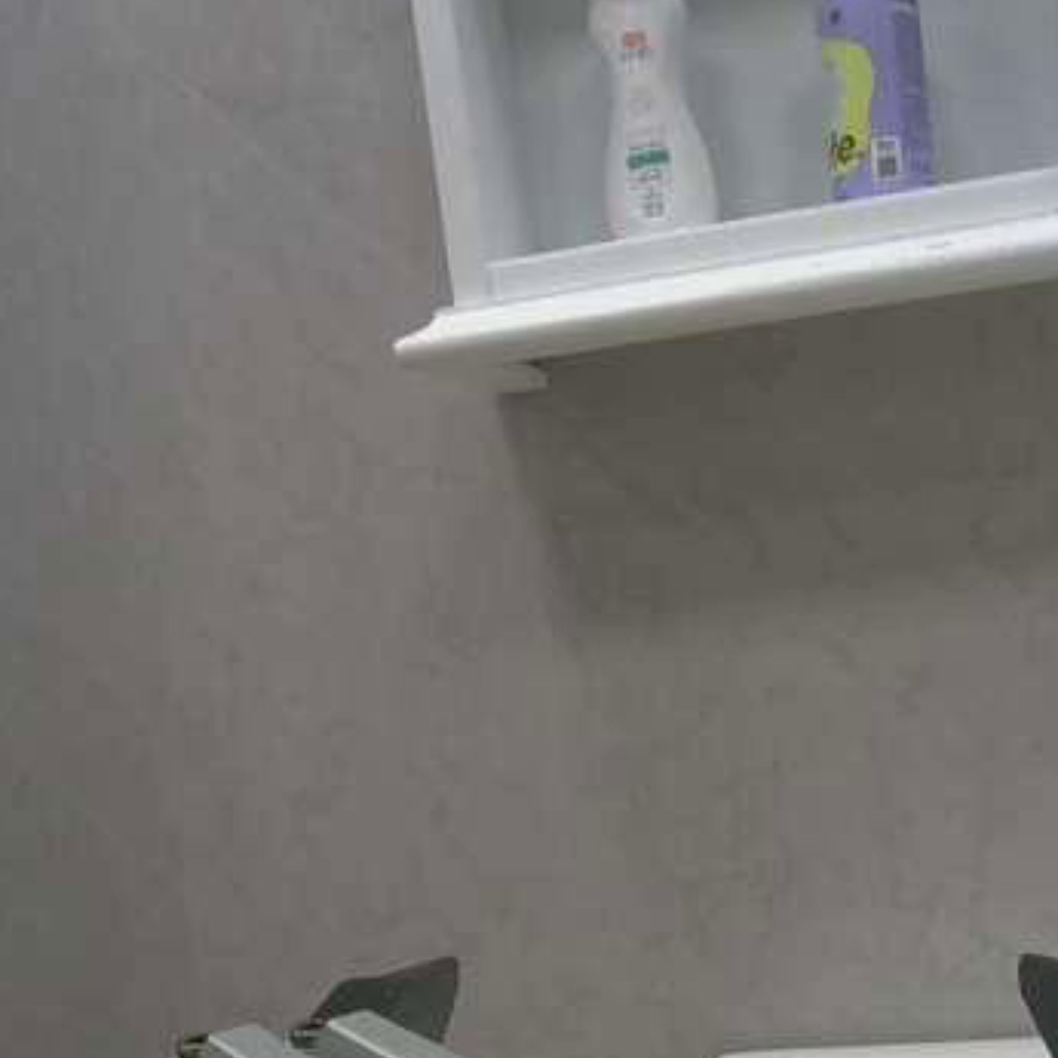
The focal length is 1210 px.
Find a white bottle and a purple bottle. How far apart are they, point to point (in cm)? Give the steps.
White bottle: pixel (657, 167), depth ≈ 52.5 cm
Purple bottle: pixel (875, 56), depth ≈ 49.8 cm
Difference across the image ≈ 9.7 cm
Depth difference = 52.5 - 49.8 = 2.7 cm
Distance = √(difference across the image² + depth difference²) = √(9.7² + 2.7²) = 10.1 cm
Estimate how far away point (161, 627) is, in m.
0.681
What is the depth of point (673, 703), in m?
0.634
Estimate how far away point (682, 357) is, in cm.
60.4
